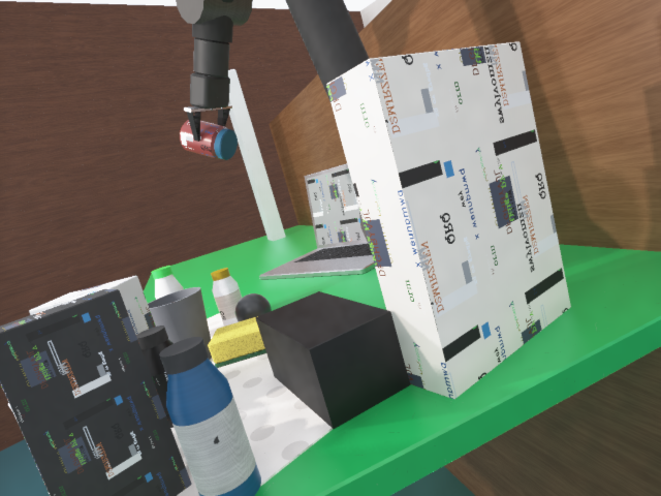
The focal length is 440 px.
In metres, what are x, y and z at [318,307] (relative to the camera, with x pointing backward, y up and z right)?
(-0.454, -0.062, -0.012)

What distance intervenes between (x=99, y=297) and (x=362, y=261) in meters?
0.638

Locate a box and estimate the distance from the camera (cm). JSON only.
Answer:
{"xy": [335, 354], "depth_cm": 36.1}

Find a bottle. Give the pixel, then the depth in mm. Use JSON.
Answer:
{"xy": [225, 295], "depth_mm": 729}

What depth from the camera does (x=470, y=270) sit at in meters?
0.373

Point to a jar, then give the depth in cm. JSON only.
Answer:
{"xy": [210, 141], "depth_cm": 82.7}

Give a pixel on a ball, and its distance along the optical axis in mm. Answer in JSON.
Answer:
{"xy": [251, 307], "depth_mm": 662}

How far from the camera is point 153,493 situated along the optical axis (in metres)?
0.324

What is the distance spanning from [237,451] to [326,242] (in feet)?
2.999

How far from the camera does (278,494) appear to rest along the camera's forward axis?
12.12 inches

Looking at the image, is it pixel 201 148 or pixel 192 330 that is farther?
pixel 201 148

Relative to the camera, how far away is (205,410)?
0.291m

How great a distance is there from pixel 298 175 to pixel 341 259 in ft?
3.240

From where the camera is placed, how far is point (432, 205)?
348mm

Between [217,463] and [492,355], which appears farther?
[492,355]

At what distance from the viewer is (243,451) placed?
30.8 cm

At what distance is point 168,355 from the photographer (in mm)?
290

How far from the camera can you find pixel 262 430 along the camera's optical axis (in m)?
0.393

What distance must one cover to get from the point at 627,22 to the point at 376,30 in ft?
1.915

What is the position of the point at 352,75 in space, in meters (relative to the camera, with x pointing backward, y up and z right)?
(-0.333, 0.131, 0.017)

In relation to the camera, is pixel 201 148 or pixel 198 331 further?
pixel 201 148
